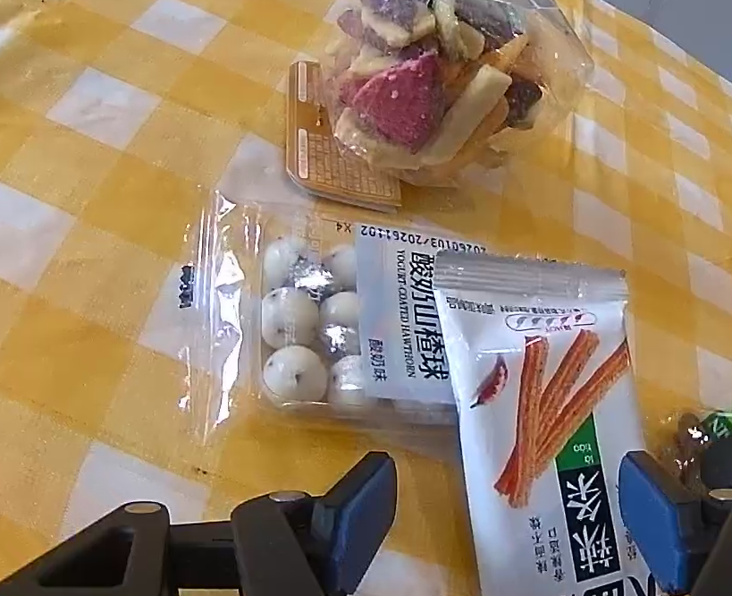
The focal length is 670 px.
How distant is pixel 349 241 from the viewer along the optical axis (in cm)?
18.2

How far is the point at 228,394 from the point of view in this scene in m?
0.165

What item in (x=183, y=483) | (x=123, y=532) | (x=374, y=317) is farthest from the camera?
(x=374, y=317)

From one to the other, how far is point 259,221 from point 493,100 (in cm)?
7.5

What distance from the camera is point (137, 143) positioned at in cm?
19.7

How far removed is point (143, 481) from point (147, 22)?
16.7cm

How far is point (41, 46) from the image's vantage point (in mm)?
203

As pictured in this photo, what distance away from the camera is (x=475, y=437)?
0.503 feet

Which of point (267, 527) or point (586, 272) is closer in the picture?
point (267, 527)

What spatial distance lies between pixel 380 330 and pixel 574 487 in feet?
0.206

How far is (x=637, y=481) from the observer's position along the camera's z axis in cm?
12.2

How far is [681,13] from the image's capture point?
1284 mm

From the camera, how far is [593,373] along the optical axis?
167 millimetres

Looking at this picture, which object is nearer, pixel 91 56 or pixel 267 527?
pixel 267 527

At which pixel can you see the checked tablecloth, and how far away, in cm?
(13, 157), 17.8 cm

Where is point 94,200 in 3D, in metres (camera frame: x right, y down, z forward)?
(-0.079, -0.027, 0.181)

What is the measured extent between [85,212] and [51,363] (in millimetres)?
47

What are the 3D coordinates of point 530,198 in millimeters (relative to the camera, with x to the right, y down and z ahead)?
(63, -39, 251)
